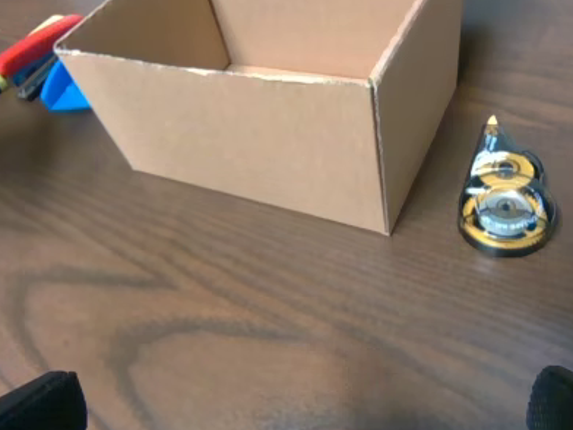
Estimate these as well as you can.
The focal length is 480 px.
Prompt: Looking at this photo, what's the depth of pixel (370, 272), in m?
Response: 0.247 m

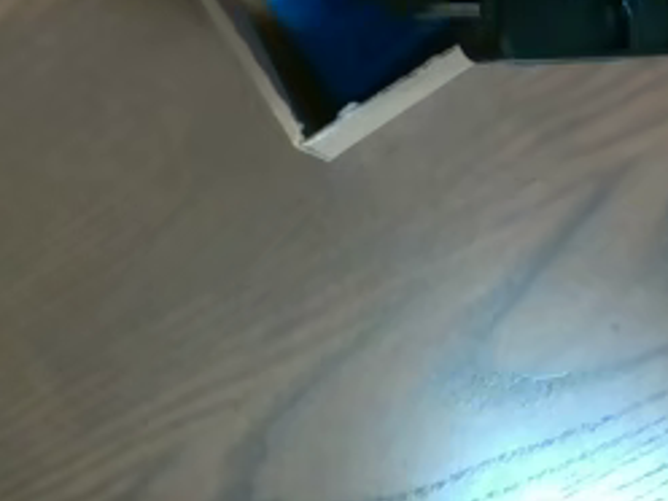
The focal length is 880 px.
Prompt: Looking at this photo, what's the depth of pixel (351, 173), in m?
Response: 0.360 m

